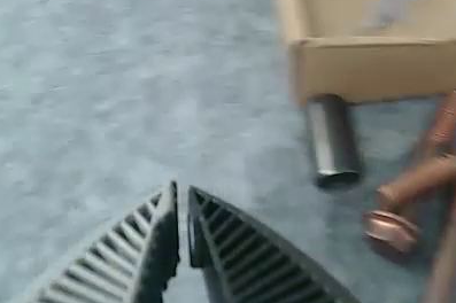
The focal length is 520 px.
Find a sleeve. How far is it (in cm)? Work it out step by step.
Pixel: (331, 139)
Edges: (326, 94), (341, 185)
Size in pixels = √((341 − 326)² + (185 − 94)²) = 92 px
True size ≈ 3.4 cm
Distance = focal length × true size ÷ size in pixels = 520 × 3.4 ÷ 92 = 19.2 cm
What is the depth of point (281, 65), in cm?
22.2
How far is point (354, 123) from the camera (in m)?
0.206
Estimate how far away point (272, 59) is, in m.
0.224
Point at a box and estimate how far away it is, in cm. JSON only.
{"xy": [417, 60], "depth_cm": 19.2}
